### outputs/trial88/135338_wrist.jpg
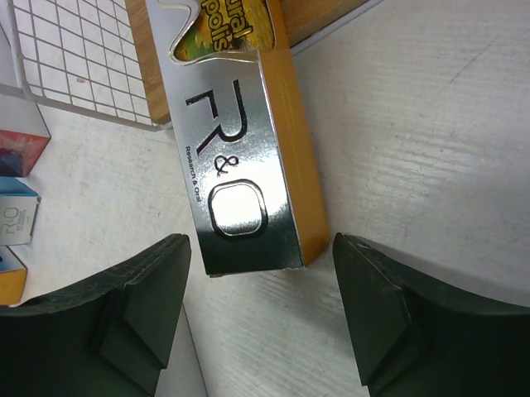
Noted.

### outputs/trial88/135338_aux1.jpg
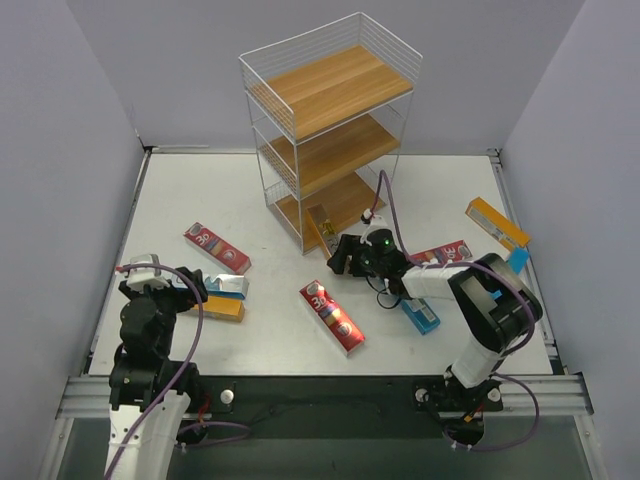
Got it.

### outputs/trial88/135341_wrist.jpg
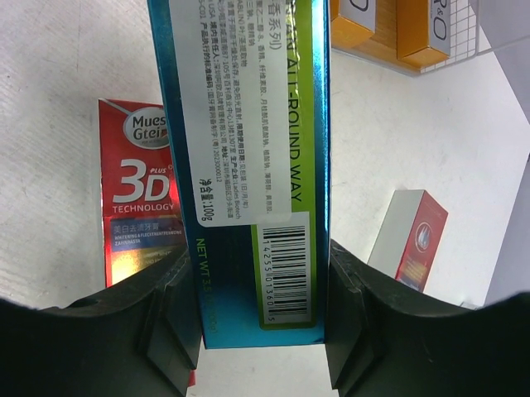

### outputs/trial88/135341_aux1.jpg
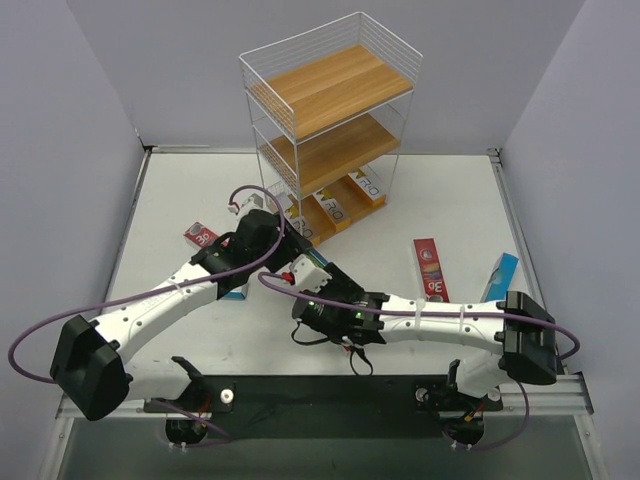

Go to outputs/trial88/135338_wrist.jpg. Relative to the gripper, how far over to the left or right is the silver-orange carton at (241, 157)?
0.2 inches to the left
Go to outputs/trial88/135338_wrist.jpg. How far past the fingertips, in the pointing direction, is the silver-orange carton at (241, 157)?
0.4 inches
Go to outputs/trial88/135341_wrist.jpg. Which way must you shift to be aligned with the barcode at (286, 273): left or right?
right
